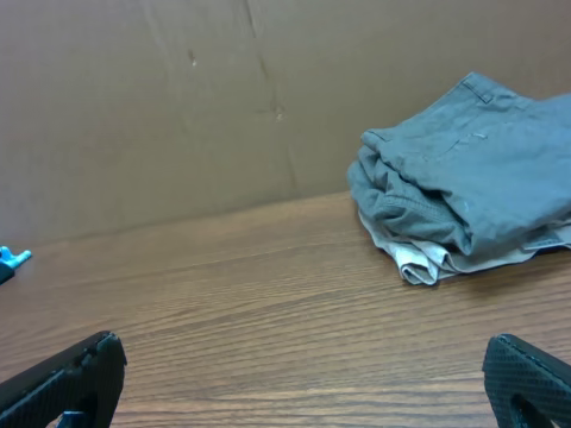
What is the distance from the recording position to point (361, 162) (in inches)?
20.90

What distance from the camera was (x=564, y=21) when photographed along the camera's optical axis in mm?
507

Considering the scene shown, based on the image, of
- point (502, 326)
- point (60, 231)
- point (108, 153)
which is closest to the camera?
point (502, 326)

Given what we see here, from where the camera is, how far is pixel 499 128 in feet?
1.41

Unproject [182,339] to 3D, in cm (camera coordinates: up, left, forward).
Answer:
(-13.0, 10.6, 40.3)

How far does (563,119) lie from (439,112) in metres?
0.15

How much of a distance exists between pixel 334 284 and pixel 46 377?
0.36 metres

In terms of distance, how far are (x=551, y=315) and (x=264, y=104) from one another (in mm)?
462

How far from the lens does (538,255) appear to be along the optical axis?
0.38 m

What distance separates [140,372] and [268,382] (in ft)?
0.44

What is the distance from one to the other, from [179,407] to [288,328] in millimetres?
116

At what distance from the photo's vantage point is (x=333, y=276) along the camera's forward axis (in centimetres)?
43.4

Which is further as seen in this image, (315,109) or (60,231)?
(60,231)

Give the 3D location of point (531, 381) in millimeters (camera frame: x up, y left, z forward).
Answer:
(-33, -49, 74)

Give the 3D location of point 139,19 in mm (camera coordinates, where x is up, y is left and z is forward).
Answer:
(280, 209, 560)

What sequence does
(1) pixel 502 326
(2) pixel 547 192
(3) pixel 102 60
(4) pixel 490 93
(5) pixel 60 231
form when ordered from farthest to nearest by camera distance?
(5) pixel 60 231, (3) pixel 102 60, (4) pixel 490 93, (2) pixel 547 192, (1) pixel 502 326

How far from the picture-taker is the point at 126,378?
373 mm

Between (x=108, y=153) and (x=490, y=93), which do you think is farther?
(x=108, y=153)

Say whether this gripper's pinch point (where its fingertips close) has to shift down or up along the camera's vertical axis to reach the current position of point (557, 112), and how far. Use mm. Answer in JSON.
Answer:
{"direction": "up", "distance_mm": 147}

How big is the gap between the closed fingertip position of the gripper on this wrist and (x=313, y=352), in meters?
0.26

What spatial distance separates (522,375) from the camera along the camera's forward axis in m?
0.08

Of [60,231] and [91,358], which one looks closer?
[91,358]

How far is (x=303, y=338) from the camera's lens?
1.179 feet

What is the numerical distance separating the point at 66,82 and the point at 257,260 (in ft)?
1.37

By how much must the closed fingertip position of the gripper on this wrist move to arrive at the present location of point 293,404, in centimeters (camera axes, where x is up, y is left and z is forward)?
(-11.3, -0.2, 20.3)

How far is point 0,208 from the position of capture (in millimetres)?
734

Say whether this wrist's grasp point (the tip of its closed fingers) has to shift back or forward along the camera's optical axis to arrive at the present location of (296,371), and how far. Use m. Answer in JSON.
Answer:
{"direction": "forward", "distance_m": 0.232}
